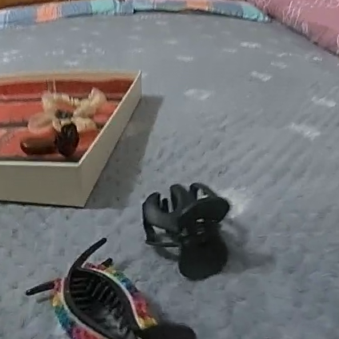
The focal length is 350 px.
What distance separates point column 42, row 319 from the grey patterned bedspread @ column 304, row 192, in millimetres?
about 206 millimetres
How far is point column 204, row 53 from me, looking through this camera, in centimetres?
about 69.7 centimetres
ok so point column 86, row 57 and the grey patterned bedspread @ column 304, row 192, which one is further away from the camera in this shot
point column 86, row 57
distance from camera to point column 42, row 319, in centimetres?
about 15.4 centimetres
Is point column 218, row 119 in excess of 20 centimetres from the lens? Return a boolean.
true
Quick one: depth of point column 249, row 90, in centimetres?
about 47.9 centimetres
